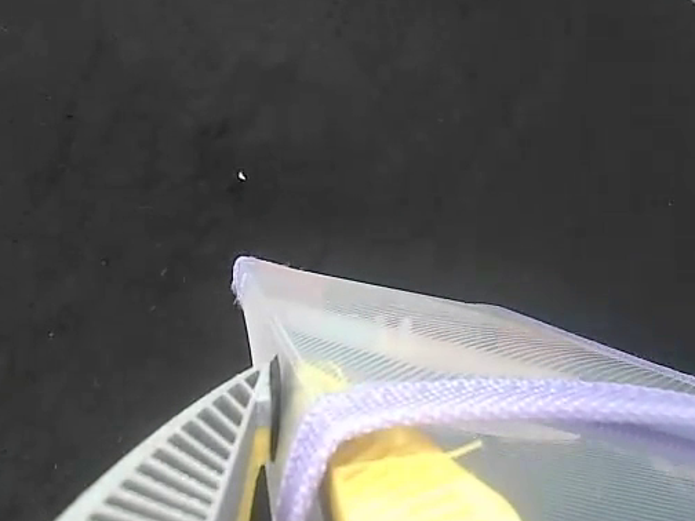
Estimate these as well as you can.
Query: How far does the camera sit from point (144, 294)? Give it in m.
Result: 0.287 metres
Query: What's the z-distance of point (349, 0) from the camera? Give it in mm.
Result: 323 millimetres
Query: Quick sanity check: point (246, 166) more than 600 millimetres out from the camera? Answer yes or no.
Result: no
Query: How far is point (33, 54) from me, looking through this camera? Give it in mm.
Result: 295 millimetres
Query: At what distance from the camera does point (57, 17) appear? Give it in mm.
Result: 300 millimetres
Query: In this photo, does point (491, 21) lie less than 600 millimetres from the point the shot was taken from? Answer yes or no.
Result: yes
